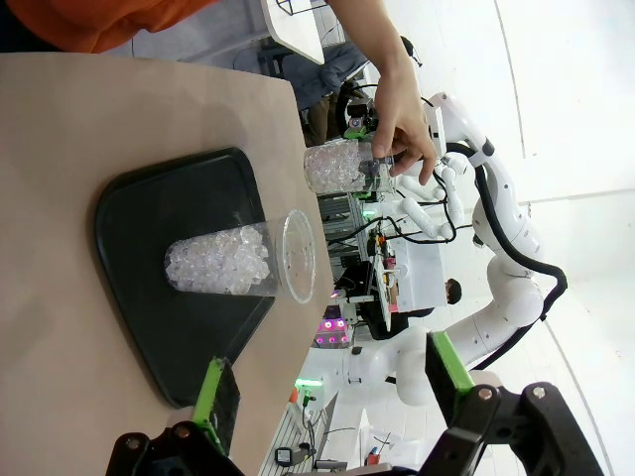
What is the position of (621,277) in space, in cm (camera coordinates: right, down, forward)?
(396.2, 26.3, 363.8)

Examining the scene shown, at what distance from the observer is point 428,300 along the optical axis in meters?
2.498

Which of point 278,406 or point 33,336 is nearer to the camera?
point 33,336

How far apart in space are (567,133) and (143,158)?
14.241ft

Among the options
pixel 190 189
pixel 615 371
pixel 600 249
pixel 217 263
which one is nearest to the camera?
pixel 217 263

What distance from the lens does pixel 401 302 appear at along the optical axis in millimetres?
2588

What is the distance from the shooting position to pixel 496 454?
6.679 feet

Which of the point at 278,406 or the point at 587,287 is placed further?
the point at 587,287

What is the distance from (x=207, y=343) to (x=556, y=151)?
4.261m

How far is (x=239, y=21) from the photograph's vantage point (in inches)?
83.65

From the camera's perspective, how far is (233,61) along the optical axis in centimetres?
233.9

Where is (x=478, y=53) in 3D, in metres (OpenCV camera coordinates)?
(1.671, -2.244, 3.236)

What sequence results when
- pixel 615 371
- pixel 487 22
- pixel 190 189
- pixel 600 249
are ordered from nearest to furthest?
1. pixel 190 189
2. pixel 615 371
3. pixel 487 22
4. pixel 600 249

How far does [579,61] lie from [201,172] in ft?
14.448

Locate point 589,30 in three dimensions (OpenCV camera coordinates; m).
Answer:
(3.003, -2.592, 2.642)

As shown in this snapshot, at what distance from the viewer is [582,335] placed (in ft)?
10.067

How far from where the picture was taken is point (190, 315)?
404 millimetres

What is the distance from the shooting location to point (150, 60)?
34.1 centimetres

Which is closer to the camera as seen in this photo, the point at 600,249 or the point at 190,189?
the point at 190,189

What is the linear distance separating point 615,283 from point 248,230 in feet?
16.527

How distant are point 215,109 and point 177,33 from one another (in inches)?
69.05

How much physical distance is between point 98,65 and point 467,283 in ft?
14.346

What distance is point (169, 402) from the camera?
1.082 feet
